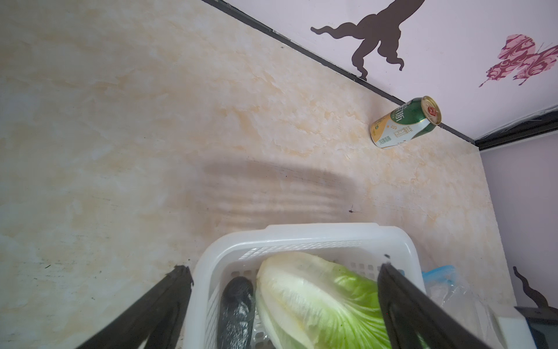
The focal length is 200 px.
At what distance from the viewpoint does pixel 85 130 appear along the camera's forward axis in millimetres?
226

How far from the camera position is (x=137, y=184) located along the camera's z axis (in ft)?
0.768

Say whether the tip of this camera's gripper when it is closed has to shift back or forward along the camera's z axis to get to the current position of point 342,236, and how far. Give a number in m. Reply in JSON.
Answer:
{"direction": "forward", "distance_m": 0.114}

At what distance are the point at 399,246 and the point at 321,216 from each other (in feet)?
0.404

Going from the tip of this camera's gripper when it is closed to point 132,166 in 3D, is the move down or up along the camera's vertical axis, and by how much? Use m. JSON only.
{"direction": "up", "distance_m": 0.050}

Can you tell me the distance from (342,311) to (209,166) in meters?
0.221

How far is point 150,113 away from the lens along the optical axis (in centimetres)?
26.0

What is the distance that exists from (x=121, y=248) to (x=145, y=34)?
27.3 cm

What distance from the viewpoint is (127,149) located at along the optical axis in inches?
9.40

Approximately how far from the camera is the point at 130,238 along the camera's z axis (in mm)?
218

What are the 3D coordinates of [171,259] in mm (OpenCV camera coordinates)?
(-130, 103, 229)

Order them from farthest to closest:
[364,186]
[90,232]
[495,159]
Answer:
1. [495,159]
2. [364,186]
3. [90,232]

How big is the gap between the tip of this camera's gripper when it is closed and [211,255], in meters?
0.089

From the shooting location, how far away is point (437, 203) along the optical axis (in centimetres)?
48.0

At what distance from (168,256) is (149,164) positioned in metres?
0.107

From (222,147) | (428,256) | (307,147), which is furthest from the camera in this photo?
(428,256)

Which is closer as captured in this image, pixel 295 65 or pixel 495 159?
pixel 295 65

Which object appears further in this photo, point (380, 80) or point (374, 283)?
point (380, 80)

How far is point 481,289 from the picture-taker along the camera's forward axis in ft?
1.526

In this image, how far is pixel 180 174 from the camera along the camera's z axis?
10.08 inches

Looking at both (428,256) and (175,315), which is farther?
(428,256)

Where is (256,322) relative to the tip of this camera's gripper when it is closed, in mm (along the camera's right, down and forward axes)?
(-28, 117, 129)

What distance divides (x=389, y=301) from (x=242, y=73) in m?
0.344

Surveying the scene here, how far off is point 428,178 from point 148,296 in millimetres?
593

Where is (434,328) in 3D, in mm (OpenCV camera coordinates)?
(48, 48, 61)

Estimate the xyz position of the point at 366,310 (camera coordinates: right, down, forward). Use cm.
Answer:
(7.2, 11.6, 16.7)

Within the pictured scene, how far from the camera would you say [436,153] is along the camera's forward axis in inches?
21.10
